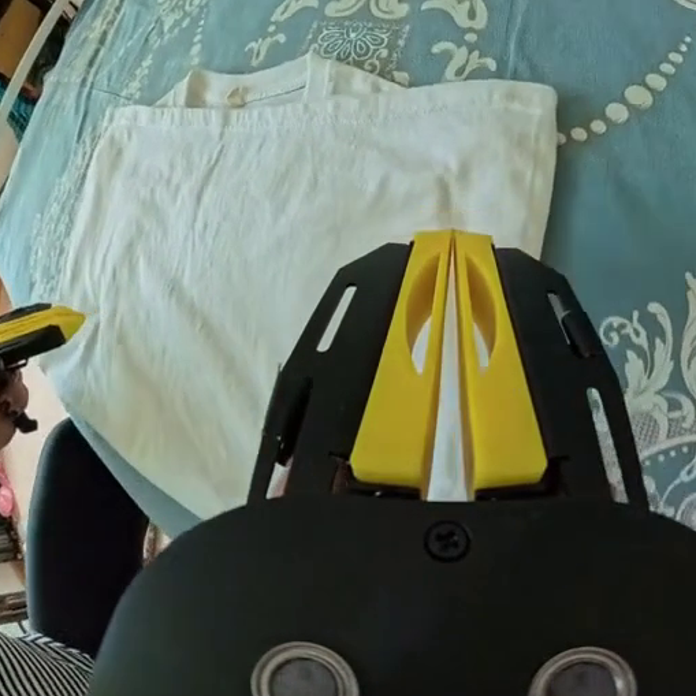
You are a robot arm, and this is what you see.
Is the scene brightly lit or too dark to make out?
Fairly bright and clear
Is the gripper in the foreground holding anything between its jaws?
No, its jaws are closed with nothing gripped between them.
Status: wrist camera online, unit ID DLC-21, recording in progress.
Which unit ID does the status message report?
The status message reports unit ID DLC-21.
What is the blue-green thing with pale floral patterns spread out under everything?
A patterned tablecloth
Who is nearer to the camera, the spot at pixel x=308, y=207 or the spot at pixel x=588, y=257?
the spot at pixel x=588, y=257
